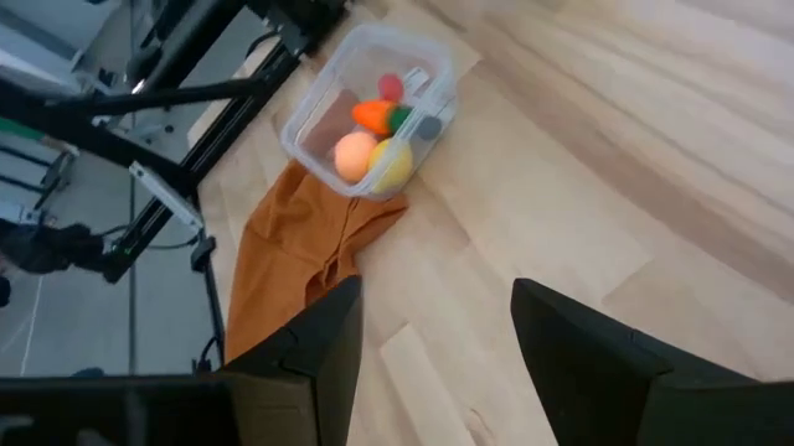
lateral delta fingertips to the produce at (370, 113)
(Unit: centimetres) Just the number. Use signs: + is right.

-3.6

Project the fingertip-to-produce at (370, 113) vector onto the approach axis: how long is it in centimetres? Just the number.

36.0

